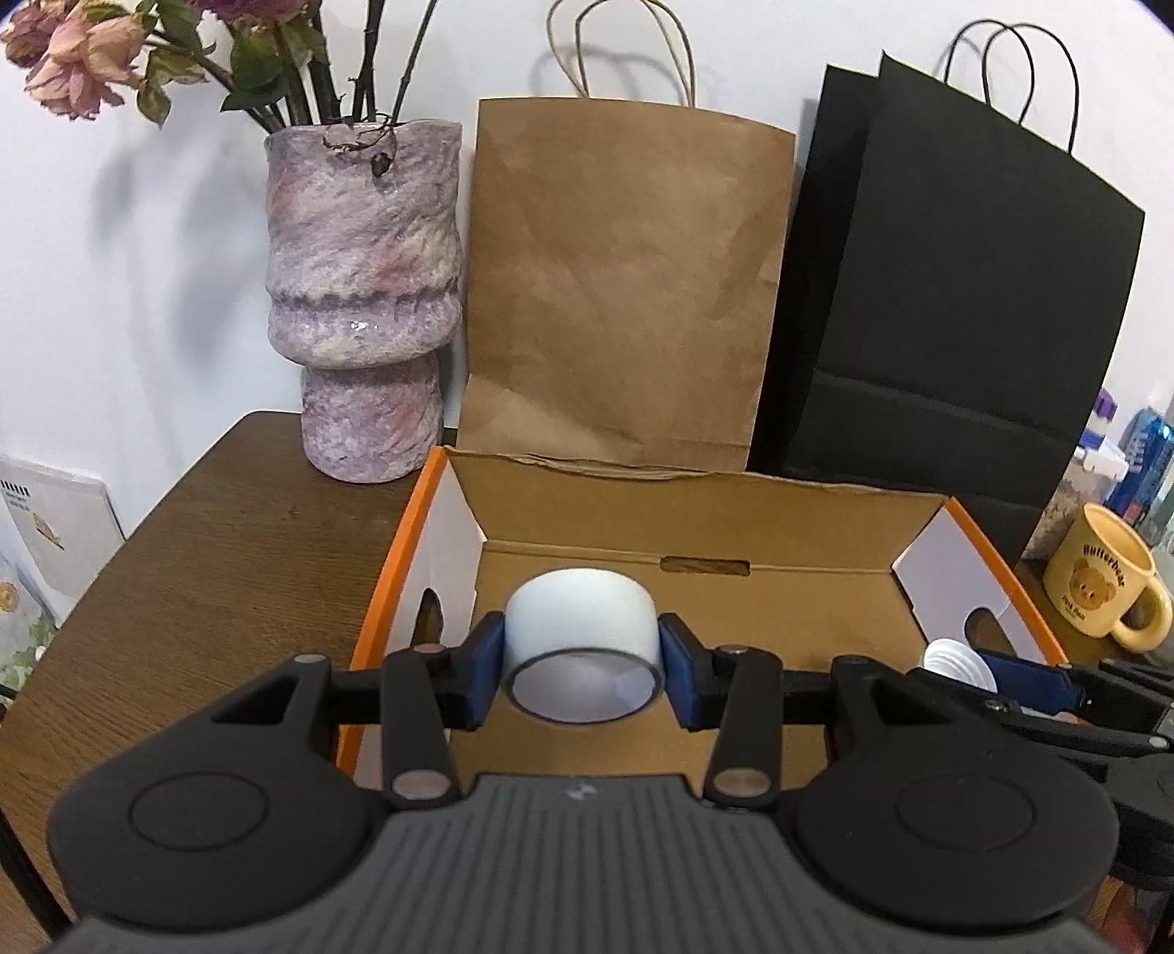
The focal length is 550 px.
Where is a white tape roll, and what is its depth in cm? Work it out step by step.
Location: (580, 630)
Edge pixels: (505, 646), (659, 646)
Size in pixels = 659 - 505 = 154 px
Actual size ≈ 3.8 cm
Depth = focal length · actual size / size in pixels = 550 · 3.8 / 154 = 13.6 cm
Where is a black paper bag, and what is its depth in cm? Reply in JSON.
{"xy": [955, 282], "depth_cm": 25.5}
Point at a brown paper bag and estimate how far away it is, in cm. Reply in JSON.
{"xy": [625, 233], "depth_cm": 30.7}
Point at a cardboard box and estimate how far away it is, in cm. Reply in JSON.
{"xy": [808, 574], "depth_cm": 33.9}
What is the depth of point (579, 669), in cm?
13.6
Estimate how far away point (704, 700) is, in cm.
10.0
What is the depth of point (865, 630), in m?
0.300
